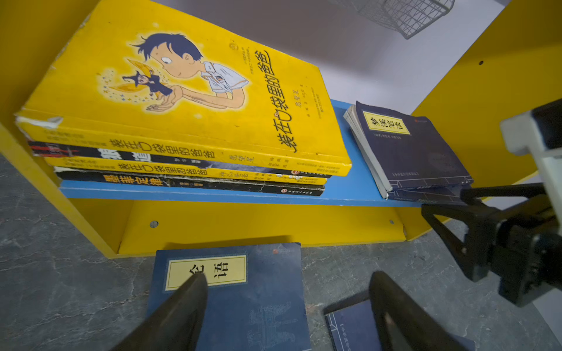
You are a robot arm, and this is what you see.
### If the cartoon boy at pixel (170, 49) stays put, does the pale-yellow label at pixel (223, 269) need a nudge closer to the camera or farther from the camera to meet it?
Closer.

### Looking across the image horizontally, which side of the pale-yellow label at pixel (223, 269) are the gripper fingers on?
Right.

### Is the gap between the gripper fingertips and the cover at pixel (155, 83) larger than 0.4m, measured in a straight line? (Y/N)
N.

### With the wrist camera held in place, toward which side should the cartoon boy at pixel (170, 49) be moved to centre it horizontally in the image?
Right.

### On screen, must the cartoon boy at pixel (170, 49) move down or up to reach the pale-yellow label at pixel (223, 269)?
Down.

